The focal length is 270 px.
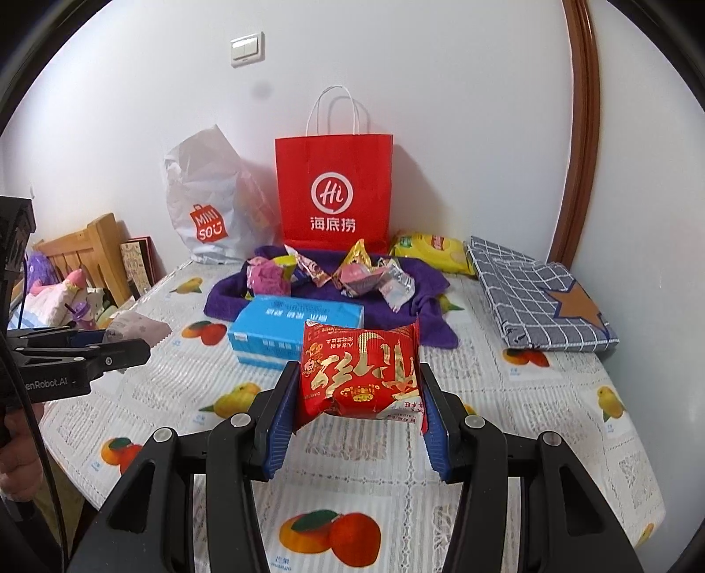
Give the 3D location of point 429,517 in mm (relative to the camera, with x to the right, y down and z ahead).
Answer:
(61, 186, 171)

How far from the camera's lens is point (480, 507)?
0.041 metres

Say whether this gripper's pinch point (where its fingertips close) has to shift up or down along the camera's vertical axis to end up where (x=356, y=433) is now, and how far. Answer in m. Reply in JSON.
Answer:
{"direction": "down", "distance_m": 0.097}

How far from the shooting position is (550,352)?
1.107 ft

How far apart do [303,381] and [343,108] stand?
23.01 inches

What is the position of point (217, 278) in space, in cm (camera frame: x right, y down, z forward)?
(-29.7, -4.4, 51.9)

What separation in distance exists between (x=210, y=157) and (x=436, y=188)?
49.1 cm

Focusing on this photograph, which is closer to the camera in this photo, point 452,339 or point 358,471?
point 358,471

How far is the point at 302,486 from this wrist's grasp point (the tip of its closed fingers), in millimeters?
155

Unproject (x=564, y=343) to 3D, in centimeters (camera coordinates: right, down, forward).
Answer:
(31.8, 6.7, 32.6)

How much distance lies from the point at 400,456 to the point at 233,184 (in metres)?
0.545

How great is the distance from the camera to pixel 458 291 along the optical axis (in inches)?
19.06

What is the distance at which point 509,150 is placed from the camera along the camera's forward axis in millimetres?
478

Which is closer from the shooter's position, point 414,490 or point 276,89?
point 414,490

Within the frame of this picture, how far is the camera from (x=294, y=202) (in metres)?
0.518

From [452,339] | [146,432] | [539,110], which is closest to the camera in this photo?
[146,432]

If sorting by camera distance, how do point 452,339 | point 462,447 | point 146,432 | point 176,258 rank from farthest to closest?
point 176,258 → point 452,339 → point 146,432 → point 462,447

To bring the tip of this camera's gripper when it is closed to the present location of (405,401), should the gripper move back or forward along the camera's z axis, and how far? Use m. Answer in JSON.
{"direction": "back", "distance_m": 0.039}

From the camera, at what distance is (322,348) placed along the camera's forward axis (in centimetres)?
10.5

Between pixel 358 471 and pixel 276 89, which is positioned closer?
pixel 358 471

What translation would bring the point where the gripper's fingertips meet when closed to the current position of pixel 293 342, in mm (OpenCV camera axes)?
(-72, 10, 158)

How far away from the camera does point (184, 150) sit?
0.385 m

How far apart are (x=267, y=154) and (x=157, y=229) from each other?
1.609ft

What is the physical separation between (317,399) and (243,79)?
0.705 m

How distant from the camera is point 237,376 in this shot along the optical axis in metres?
0.307

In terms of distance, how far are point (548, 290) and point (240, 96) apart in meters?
0.822

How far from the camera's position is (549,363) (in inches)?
12.56
